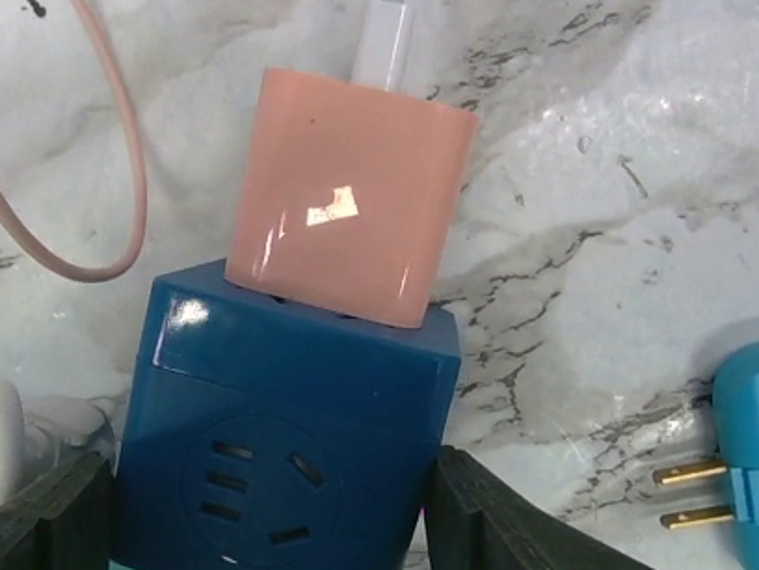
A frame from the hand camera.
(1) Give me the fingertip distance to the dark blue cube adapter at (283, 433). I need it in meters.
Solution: 0.019
